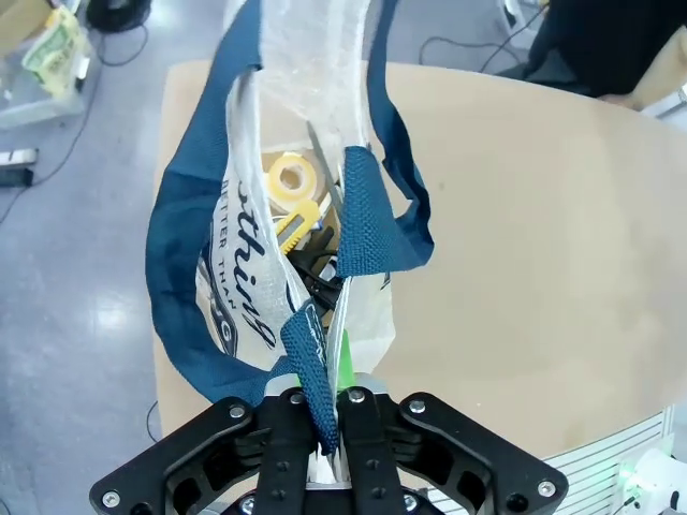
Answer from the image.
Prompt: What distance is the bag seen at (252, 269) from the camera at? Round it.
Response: 15 cm.

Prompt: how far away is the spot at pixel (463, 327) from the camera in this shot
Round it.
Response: 50 cm.

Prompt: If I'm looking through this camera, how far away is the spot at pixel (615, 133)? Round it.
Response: 57 cm.

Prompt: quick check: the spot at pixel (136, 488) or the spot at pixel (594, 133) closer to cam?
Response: The spot at pixel (136, 488).

